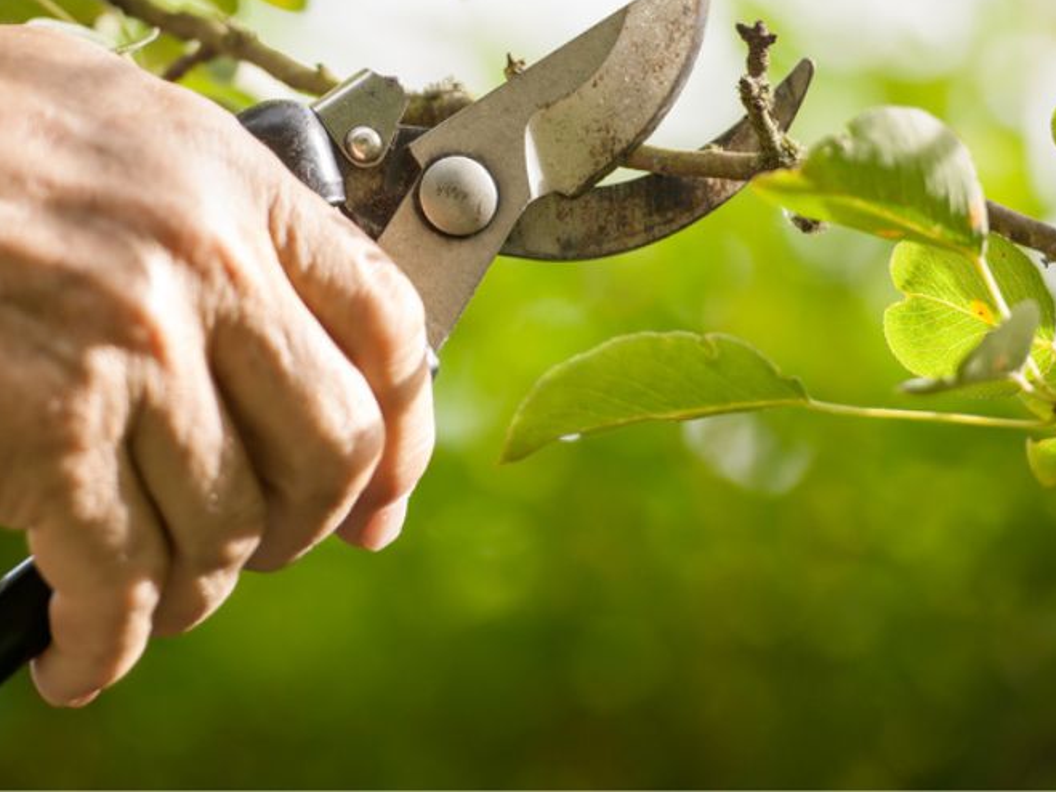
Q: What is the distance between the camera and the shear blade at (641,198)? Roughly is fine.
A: 45 centimeters
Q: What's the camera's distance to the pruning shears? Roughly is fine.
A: 45 centimeters
